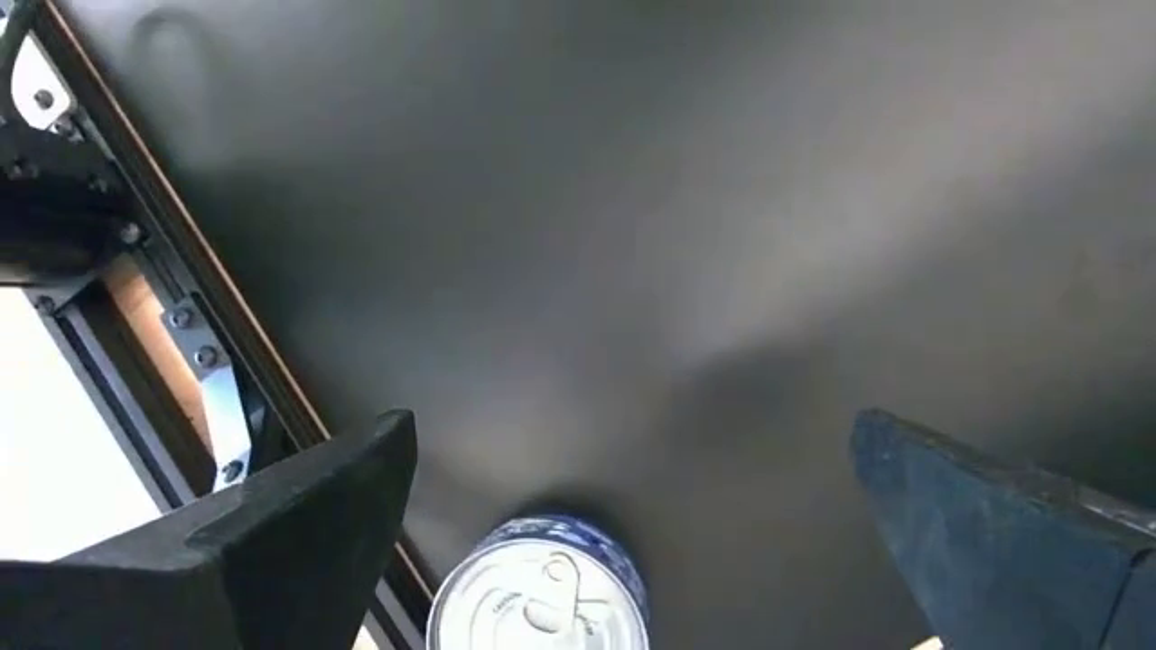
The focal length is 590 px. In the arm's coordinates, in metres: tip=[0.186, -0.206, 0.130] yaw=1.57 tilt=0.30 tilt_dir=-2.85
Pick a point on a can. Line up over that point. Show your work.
Can: at (544, 593)
Going straight down, the gripper lands at: (638, 355)
Error right in the picture ≈ -0.037 m
Error up in the picture ≈ -0.091 m
Picture right, in the arm's axes = (cos(yaw), sin(yaw)) = (cos(1.57), sin(1.57)) = (0.001, 1.000)
Picture up, in the arm's axes = (-sin(yaw), cos(yaw)) = (-1.000, 0.001)
Move = error right × picture right + error up × picture up = -0.037 × (0.001, 1.000) + (-0.091) × (-1.000, 0.001) = (0.091, -0.037) m
New position = tip + move = (0.186, -0.206) + (0.091, -0.037) = (0.277, -0.243) m
Distance to move = √(0.091² + (-0.037)²) = 0.098 m
Lined up before moving (within 0.02 m)? 0.098 ≥ 0.02, so no
